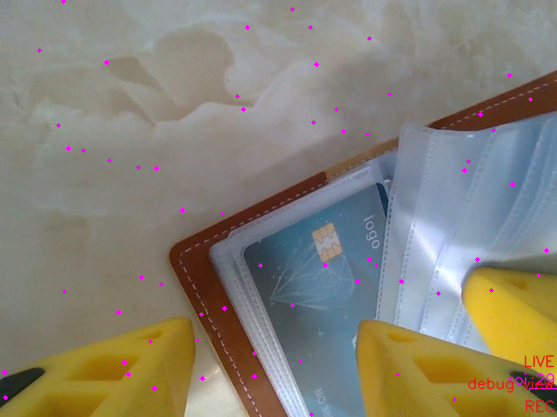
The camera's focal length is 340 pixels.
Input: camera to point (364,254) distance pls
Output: approx. 120 mm
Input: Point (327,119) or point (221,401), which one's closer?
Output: point (221,401)
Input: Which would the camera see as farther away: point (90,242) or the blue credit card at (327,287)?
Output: the blue credit card at (327,287)
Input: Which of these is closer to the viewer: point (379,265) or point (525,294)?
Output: point (525,294)
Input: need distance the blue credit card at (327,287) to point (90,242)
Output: approx. 74 mm
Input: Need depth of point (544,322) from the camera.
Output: approx. 87 mm
